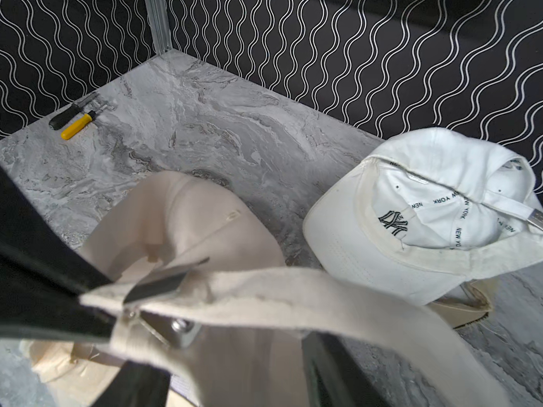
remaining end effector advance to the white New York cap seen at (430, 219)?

Still 0.226 m.

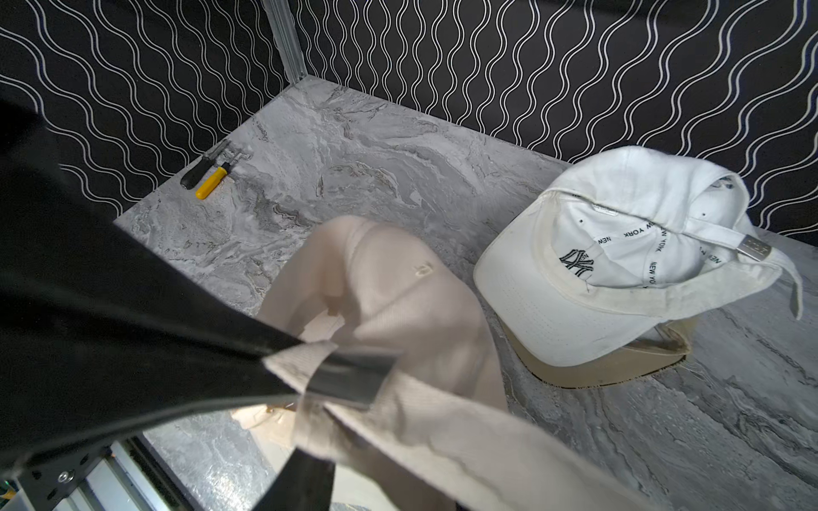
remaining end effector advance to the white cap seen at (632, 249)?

Still 0.233 m.

